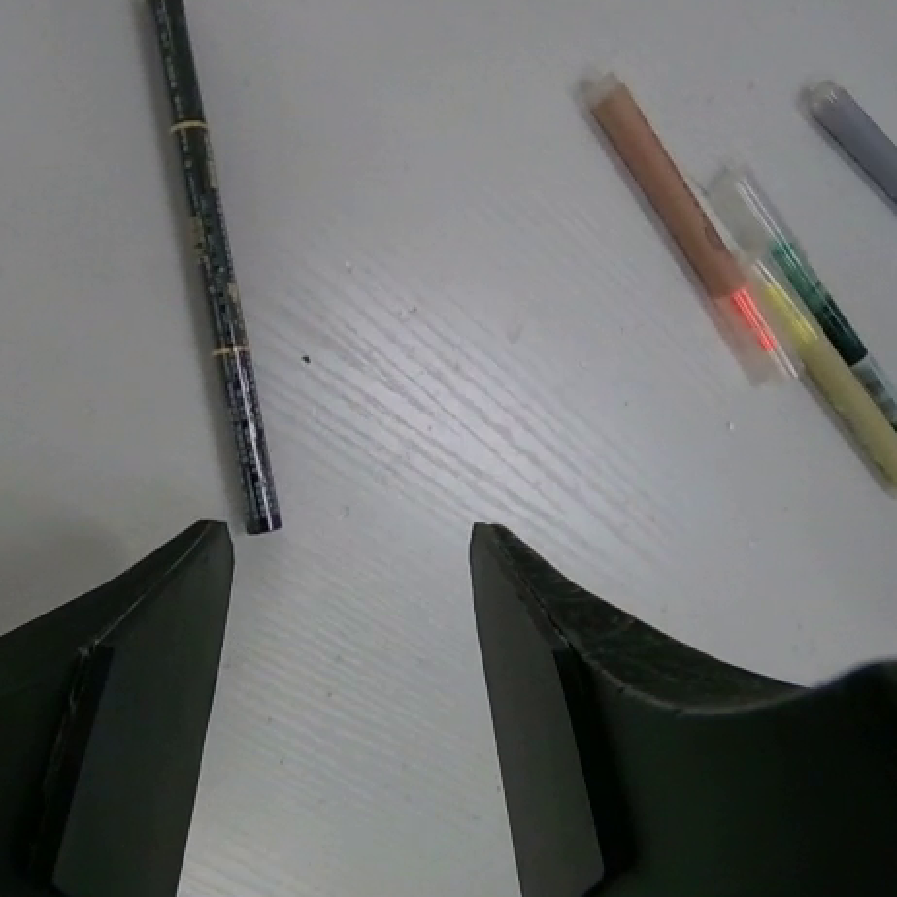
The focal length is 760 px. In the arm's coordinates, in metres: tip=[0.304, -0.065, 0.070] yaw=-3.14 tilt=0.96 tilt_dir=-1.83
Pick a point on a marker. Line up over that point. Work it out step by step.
Marker: pixel (742, 202)
Where the gripper would land: (282, 522)
Offset right in the image ≈ 0.158 m
Offset up in the image ≈ 0.105 m
Image right, in the arm's axes = (cos(yaw), sin(yaw)) = (cos(-3.14), sin(-3.14)) = (-1.000, -0.002)
Image up, in the arm's axes = (-sin(yaw), cos(yaw)) = (0.002, -1.000)
Move = offset right × image right + offset up × image up = 0.158 × (-1.000, -0.002) + 0.105 × (0.002, -1.000) = (-0.158, -0.105) m
Goal = tip + move = (0.304, -0.065) + (-0.158, -0.105) = (0.146, -0.170) m
Length of the move = √((-0.158)² + (-0.105)²) = 0.190 m
Already lined up (within 0.02 m)? 0.190 ≥ 0.02, so no
